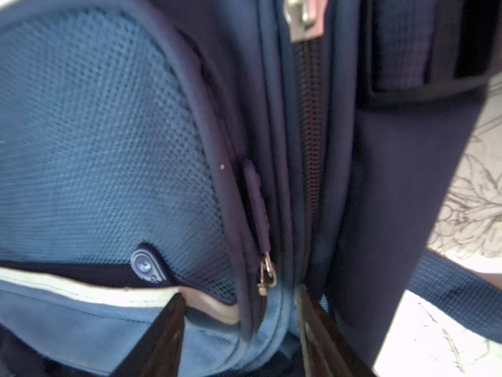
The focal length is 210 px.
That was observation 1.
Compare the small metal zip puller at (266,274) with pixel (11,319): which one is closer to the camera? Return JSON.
{"estimate": "small metal zip puller at (266,274)"}
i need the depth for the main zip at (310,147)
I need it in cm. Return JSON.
{"estimate_cm": 8.2}
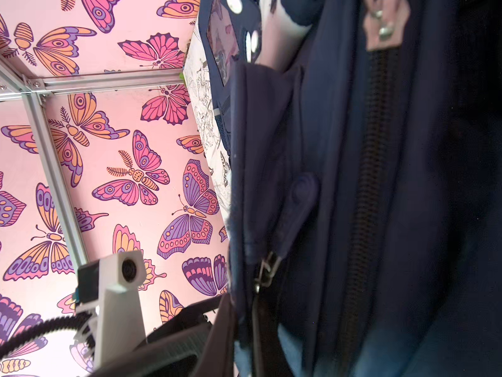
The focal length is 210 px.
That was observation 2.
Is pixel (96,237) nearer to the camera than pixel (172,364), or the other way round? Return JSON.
{"estimate": "pixel (172,364)"}
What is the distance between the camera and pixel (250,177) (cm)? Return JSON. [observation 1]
{"estimate_cm": 8.0}
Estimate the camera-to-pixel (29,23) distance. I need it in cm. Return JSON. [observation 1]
{"estimate_cm": 5.7}
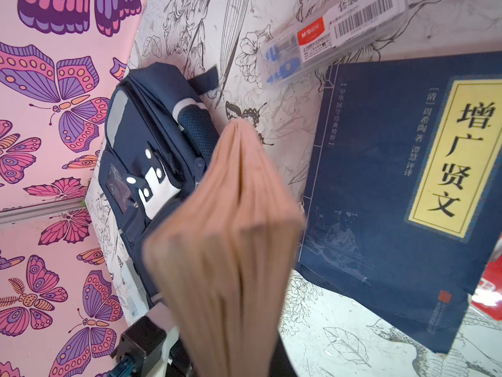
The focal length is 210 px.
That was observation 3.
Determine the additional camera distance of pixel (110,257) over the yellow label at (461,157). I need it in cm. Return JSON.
{"estimate_cm": 54.1}
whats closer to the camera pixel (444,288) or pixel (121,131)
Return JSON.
{"estimate": "pixel (444,288)"}
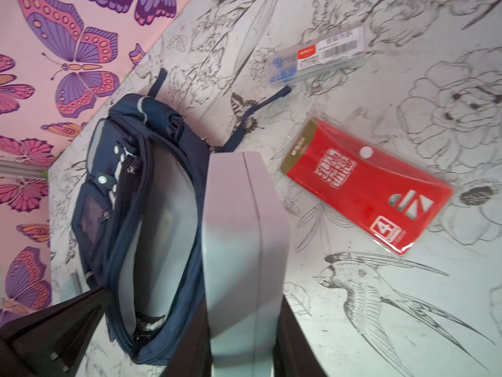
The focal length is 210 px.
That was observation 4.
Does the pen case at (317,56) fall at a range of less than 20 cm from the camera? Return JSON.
{"estimate": false}
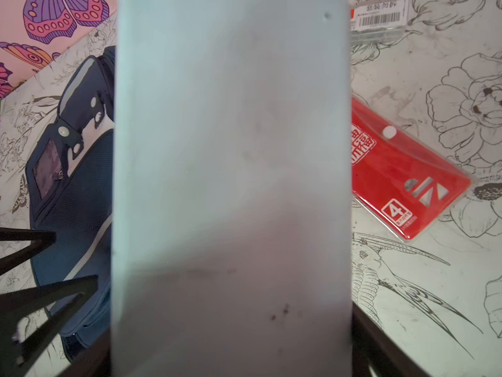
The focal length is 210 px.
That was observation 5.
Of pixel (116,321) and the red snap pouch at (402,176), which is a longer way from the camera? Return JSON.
{"estimate": "red snap pouch at (402,176)"}
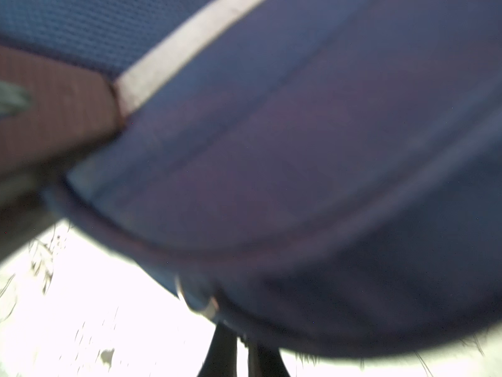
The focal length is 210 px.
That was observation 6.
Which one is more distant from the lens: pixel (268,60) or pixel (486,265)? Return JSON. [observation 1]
{"estimate": "pixel (486,265)"}
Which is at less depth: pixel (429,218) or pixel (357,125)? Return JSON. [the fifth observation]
{"estimate": "pixel (429,218)"}
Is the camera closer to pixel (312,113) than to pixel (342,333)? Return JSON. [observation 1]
{"estimate": true}
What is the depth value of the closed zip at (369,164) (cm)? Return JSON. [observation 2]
{"estimate_cm": 6.9}
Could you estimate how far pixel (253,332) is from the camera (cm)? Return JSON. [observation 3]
{"estimate_cm": 6.4}
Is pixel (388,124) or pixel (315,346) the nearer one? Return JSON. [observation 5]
{"estimate": "pixel (315,346)"}
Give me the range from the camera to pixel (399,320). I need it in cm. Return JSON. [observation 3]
{"estimate_cm": 17.2}
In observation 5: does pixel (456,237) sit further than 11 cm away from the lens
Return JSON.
{"estimate": true}
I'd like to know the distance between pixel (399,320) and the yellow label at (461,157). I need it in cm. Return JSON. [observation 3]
{"estimate_cm": 12.0}
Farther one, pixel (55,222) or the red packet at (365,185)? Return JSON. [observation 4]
{"estimate": "pixel (55,222)"}
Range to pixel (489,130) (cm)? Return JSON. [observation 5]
{"estimate_cm": 21.6}
